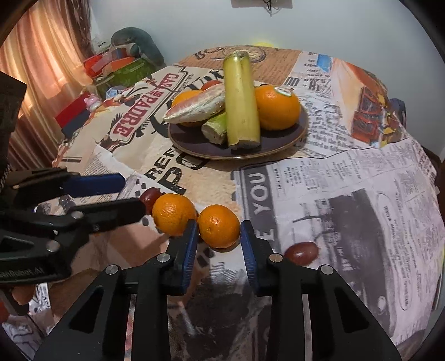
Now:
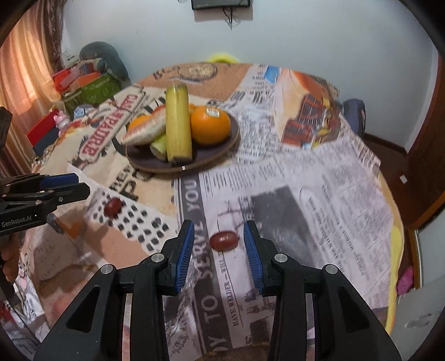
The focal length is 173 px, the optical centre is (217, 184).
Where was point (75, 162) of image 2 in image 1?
[104, 142]
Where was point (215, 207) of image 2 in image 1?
[289, 211]
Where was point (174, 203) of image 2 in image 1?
[236, 201]
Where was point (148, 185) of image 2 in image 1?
[199, 174]
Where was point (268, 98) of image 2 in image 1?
[326, 88]
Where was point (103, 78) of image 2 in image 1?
[137, 63]
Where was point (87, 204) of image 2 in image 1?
[115, 195]
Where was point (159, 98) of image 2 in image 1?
[204, 77]
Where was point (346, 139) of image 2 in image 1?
[408, 141]
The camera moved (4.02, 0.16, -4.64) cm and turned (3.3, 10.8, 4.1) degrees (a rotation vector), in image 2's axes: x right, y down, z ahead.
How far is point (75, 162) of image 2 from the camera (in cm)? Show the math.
Match in image 1: (104, 142)
Lens distortion: too large to triangulate
Depth ≈ 26.7 cm
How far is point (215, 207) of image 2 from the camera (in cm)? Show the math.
Match in image 1: (289, 211)
Lens distortion: too large to triangulate
Depth ≈ 19.5 cm
